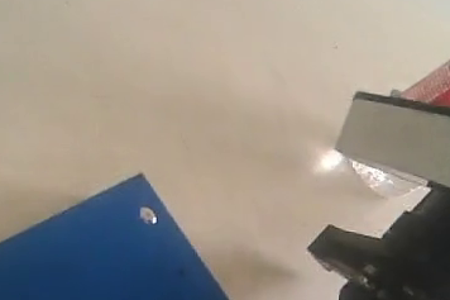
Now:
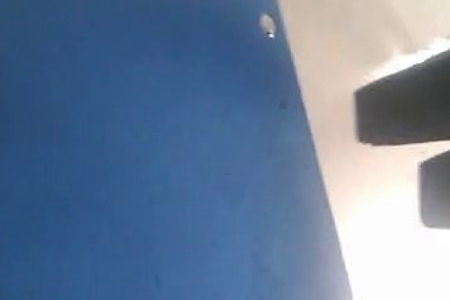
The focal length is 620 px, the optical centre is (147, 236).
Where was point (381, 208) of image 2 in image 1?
out of view
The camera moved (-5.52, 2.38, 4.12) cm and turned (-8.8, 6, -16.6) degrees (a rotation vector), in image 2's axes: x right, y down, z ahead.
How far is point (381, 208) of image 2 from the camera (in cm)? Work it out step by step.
Same point in image 1: out of view, so can't triangulate
Depth ≈ 33.3 cm
